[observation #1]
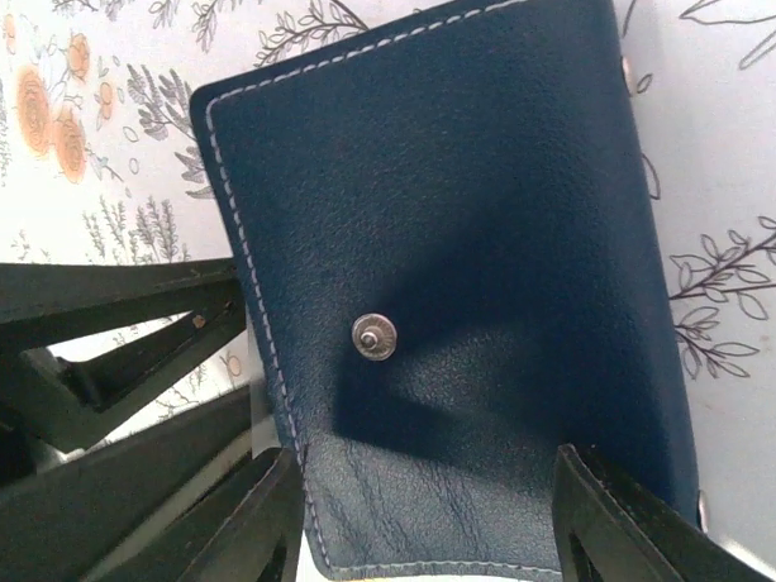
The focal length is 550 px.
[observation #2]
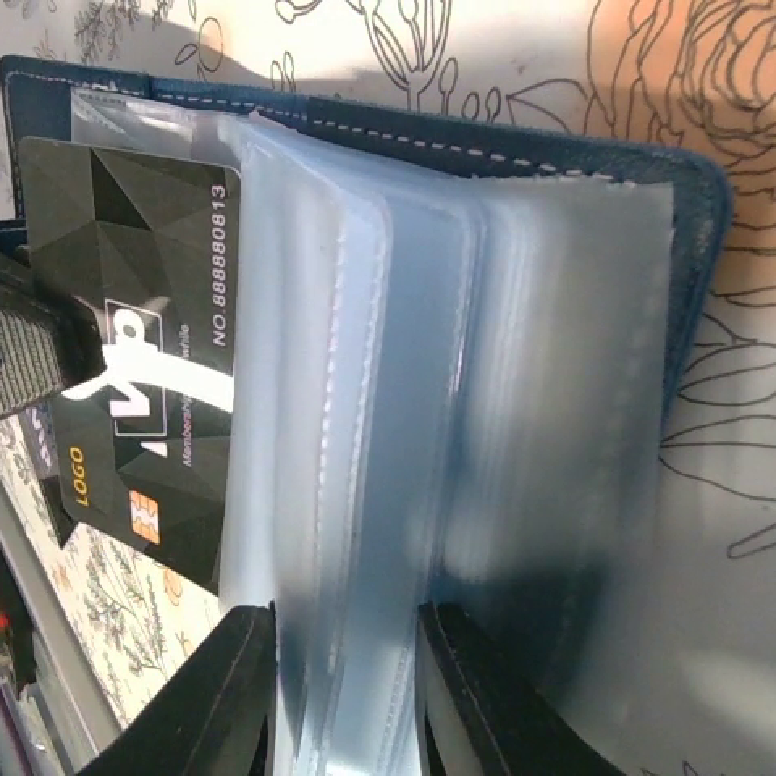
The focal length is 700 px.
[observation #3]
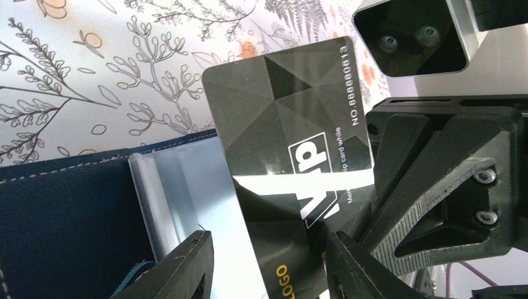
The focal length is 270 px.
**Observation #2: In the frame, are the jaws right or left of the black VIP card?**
right

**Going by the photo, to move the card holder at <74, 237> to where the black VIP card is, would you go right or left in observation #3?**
right

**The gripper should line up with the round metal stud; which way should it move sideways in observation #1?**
left

